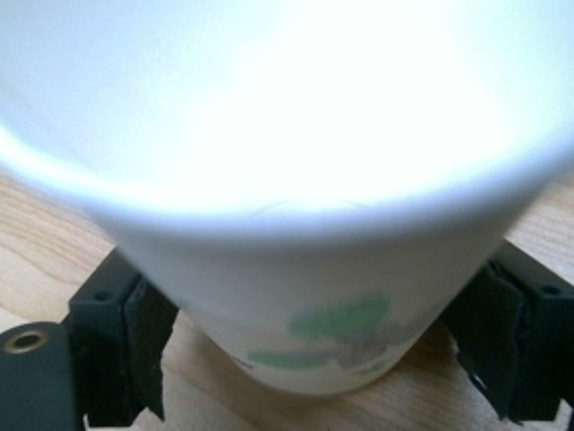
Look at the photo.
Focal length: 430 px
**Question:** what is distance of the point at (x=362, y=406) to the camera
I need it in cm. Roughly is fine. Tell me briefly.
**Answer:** The point at (x=362, y=406) appears at a camera distance of 10 cm.

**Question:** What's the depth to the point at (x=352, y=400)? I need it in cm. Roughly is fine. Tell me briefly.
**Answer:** Seen from the camera, the point at (x=352, y=400) lies at a depth of 10 cm.

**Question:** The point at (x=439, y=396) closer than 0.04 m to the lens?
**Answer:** Nope.

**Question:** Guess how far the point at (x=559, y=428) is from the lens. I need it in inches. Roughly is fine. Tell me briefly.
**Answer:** The distance between the lens and the point at (x=559, y=428) is 3 in.

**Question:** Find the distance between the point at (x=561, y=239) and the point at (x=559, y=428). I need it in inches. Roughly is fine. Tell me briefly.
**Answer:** Going straight from the point at (x=561, y=239) to the point at (x=559, y=428) covers 2 in.

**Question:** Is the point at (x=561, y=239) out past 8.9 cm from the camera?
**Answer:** Yep.

